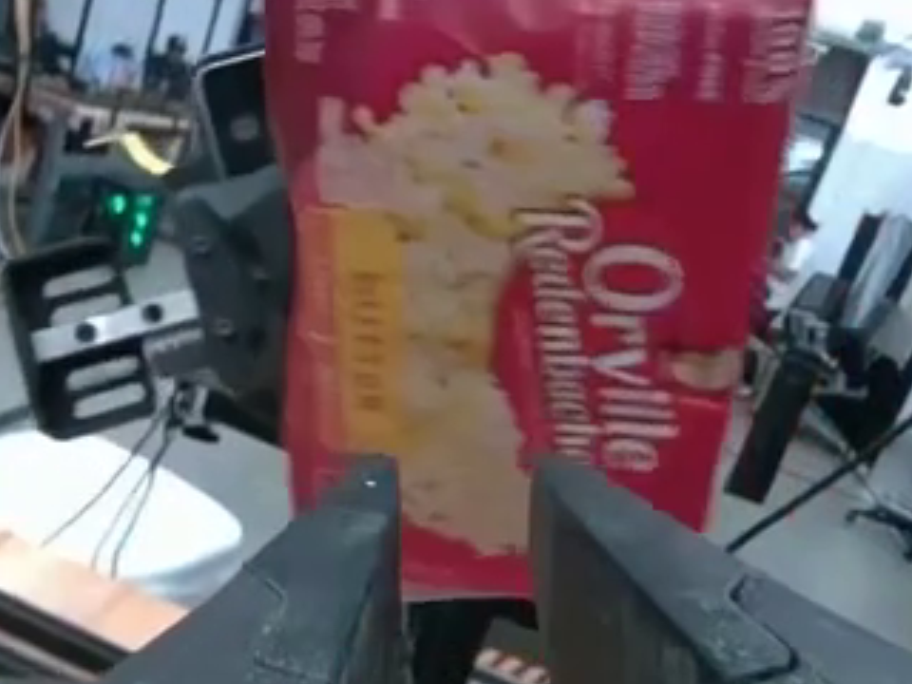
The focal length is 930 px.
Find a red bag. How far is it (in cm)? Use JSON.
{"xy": [522, 255], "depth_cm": 18.1}
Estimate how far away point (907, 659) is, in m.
0.06
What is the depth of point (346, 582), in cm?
7.3
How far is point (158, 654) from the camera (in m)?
0.06
